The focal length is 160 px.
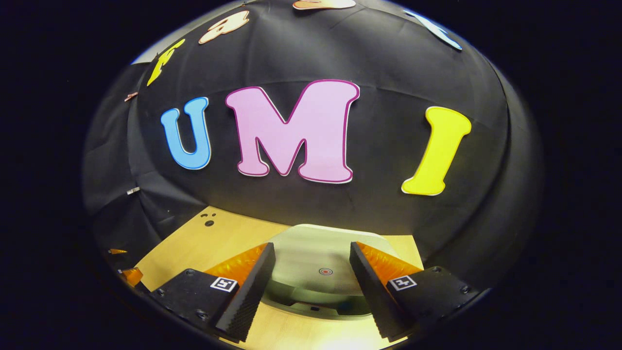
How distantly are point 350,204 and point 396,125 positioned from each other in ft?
0.965

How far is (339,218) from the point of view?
52.7 centimetres

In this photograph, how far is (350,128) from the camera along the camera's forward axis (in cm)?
32.5

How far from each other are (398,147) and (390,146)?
21 mm

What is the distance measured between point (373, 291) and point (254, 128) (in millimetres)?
423

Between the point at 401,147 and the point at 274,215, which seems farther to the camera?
the point at 274,215

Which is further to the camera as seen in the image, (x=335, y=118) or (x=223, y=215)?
(x=223, y=215)

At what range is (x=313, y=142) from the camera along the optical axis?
0.361m

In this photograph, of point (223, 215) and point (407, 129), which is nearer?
point (407, 129)

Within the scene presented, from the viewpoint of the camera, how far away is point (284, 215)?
0.600m

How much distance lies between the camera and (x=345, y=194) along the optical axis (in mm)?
443

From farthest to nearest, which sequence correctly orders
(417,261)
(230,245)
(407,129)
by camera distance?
(230,245), (417,261), (407,129)

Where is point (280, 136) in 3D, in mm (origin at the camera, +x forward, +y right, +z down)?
(370, -74, -124)

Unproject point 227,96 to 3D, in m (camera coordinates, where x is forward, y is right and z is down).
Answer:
(0.322, -0.226, -0.263)

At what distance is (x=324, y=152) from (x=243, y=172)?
0.889ft

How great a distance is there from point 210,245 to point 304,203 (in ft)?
1.514

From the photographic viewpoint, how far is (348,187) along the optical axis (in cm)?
42.5

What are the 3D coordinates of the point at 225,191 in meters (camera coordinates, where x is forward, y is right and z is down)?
(0.577, -0.352, 0.050)

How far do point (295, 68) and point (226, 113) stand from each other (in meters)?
0.233

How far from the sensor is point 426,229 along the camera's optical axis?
47.0 centimetres

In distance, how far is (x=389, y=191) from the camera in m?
0.401

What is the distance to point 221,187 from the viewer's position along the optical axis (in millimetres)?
560

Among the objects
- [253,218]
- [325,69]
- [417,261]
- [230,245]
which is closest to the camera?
[325,69]
